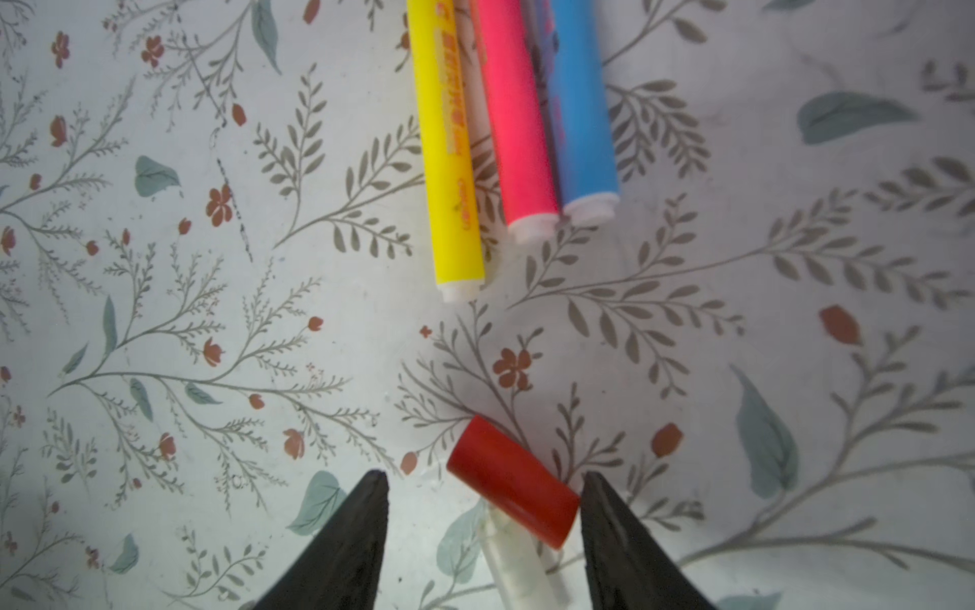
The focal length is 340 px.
Suppose the gripper picks items starting from the bottom of the frame and working up. Which of the blue plastic pen at (580, 105) or the short red tubular plastic cap at (514, 480) does it pick first?
Answer:
the short red tubular plastic cap
If the photo is cropped starting at the lower edge, would the short red tubular plastic cap at (514, 480) be removed before the blue plastic pen at (580, 105)?
Answer:
yes
